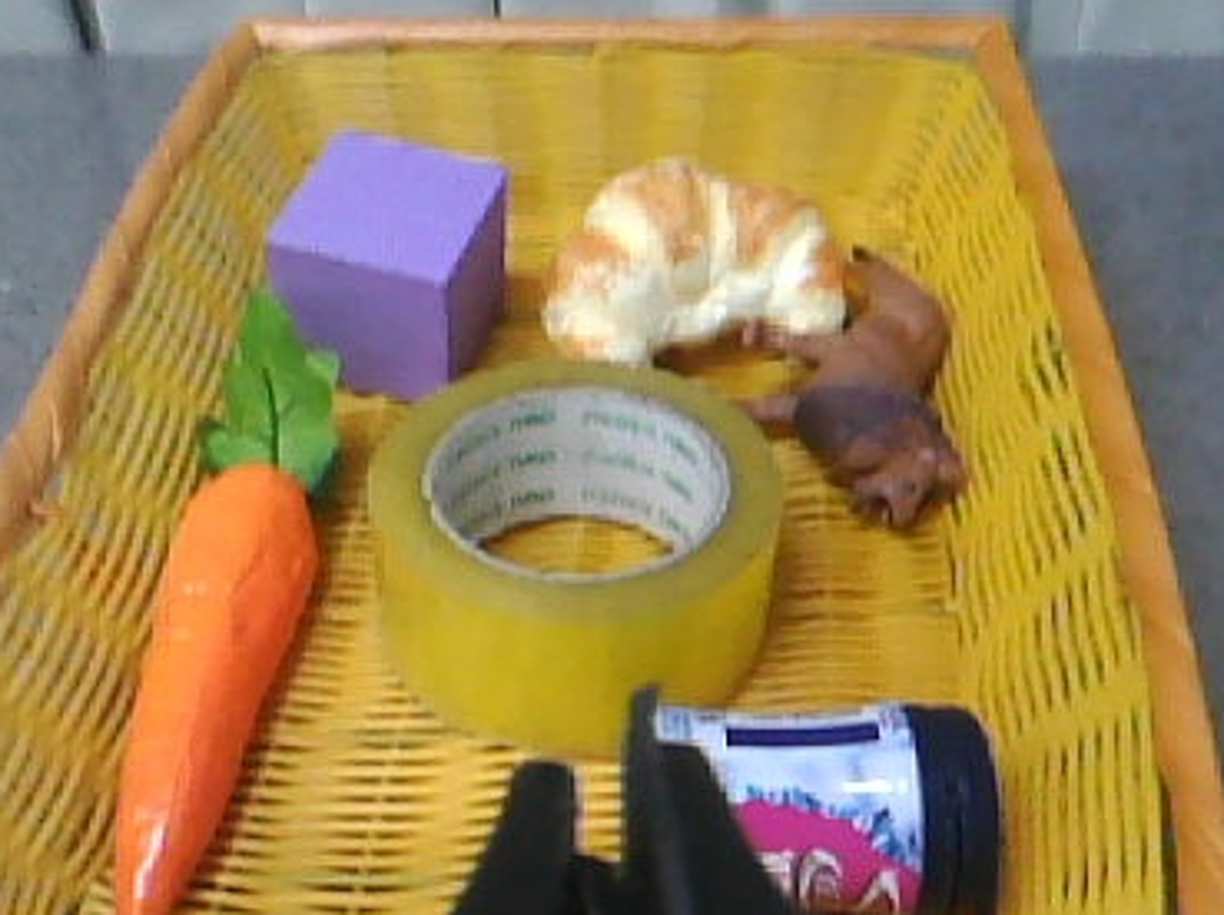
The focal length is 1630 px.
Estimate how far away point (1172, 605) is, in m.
0.378
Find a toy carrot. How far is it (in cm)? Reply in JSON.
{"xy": [243, 555], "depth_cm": 43.6}
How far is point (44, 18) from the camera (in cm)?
76.0
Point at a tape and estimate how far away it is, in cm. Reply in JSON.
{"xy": [522, 654], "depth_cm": 39.8}
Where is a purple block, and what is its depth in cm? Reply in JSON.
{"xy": [389, 233], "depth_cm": 50.0}
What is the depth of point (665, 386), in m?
0.467
